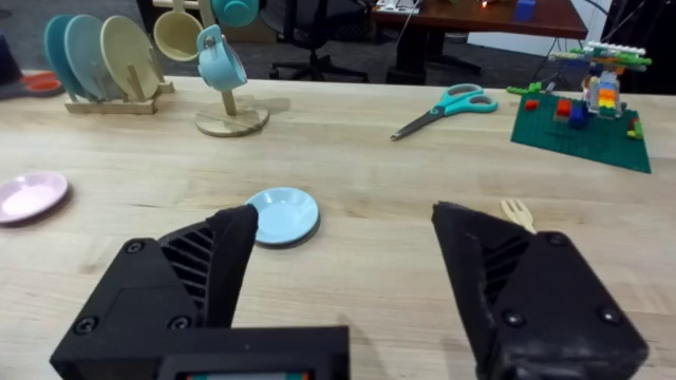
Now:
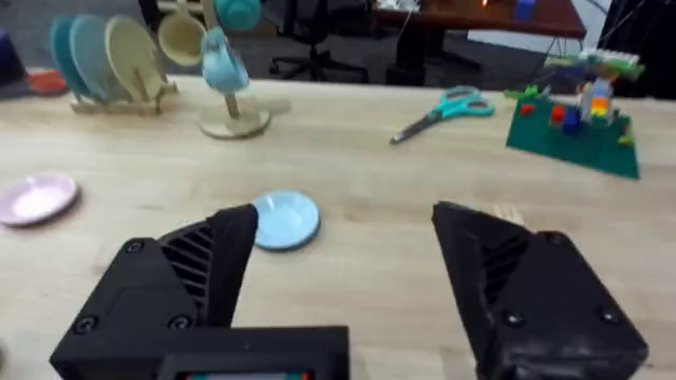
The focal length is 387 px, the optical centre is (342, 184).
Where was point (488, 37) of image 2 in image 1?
[488, 41]
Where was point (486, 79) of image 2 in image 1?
[487, 82]
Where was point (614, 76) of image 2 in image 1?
[621, 68]
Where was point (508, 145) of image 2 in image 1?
[513, 140]
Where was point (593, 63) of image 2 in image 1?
[599, 55]
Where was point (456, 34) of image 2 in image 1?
[456, 38]
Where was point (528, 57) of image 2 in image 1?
[529, 60]
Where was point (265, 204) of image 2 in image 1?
[263, 200]
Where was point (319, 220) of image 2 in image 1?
[319, 216]
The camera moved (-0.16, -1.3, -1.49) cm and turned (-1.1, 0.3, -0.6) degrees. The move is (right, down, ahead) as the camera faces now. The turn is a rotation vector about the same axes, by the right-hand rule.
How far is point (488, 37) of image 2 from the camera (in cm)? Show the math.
In image 1: (488, 41)
Lens distortion: small
Corrected for the turn = (488, 41) rotated by (1.1, -0.3, 0.6) degrees = (488, 34)
Parallax in y = 34 - 37 = -3 px, too small to triangulate
Depth by eye: about 292.9 cm
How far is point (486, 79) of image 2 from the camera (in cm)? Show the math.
In image 1: (487, 82)
Lens distortion: small
Corrected for the turn = (487, 82) rotated by (1.1, -0.3, 0.6) degrees = (487, 76)
Parallax in y = 76 - 79 = -3 px, too small to triangulate
Depth by eye: about 248.2 cm
